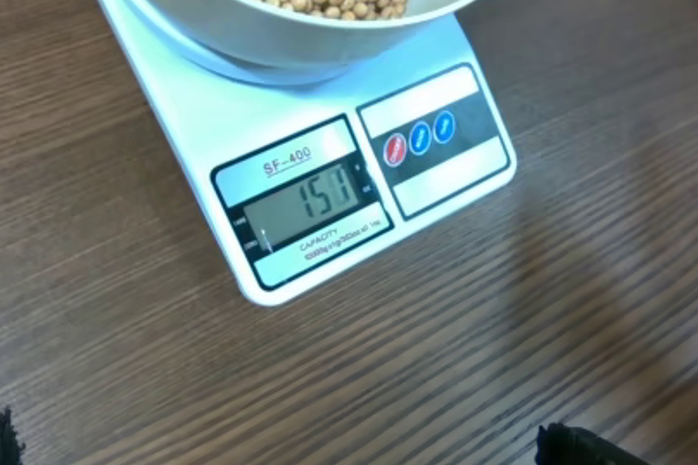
To grasp the display, what opening width is needed? Reply in plain English.
For the display, the width is 2.0 centimetres.

Guess the length of the display. Reply in plain English.
End to end, the display spans about 4.9 centimetres.

